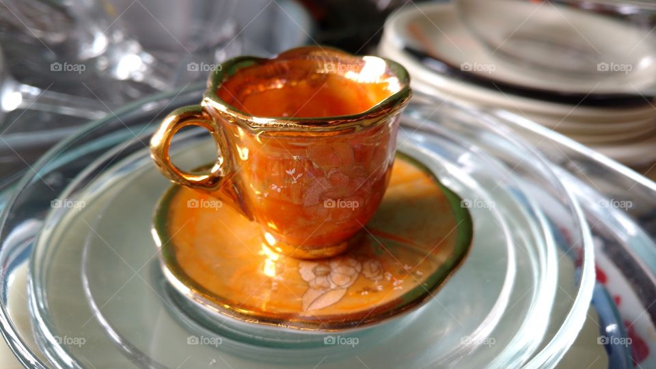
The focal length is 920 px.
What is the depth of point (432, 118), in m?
0.372
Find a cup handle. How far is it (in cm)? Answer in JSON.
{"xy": [165, 143], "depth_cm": 27.1}
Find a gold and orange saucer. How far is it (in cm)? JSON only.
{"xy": [319, 285], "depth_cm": 27.3}
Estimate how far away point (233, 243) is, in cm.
29.0
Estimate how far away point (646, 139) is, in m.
0.387
